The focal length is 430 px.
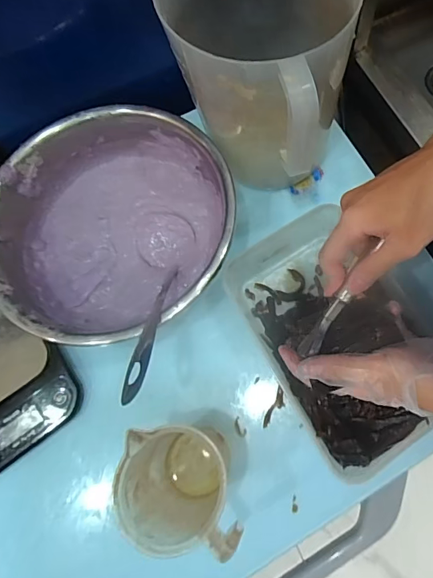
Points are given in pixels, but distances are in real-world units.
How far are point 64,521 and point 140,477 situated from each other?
15.4cm

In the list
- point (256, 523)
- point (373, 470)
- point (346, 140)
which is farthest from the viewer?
point (346, 140)

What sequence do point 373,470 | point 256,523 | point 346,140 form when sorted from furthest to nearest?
point 346,140 > point 256,523 > point 373,470

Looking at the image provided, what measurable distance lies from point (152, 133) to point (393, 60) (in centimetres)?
74.9

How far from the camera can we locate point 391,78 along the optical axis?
656 millimetres

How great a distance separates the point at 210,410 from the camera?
20.77 inches

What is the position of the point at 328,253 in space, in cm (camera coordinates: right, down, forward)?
(9.3, -3.0, 33.6)

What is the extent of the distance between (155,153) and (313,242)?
23.4cm

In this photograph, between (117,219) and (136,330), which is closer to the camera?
(136,330)

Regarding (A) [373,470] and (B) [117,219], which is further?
(B) [117,219]

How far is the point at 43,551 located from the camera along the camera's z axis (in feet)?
1.764

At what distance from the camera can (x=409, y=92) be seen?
654 millimetres

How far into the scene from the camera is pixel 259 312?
53.2 centimetres

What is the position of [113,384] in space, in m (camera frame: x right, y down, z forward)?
(-0.110, 0.101, 0.546)

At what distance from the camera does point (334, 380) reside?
36.4 cm

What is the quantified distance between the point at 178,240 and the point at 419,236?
30.7cm

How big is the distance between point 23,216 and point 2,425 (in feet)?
0.751

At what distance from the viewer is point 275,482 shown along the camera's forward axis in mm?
501

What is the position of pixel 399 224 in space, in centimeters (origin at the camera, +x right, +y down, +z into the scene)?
(14.1, -5.0, 30.5)

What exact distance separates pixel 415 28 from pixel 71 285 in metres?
1.001

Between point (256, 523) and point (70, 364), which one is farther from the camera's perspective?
point (70, 364)

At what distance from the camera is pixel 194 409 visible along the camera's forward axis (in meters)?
0.530

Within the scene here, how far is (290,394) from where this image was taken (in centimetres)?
46.3
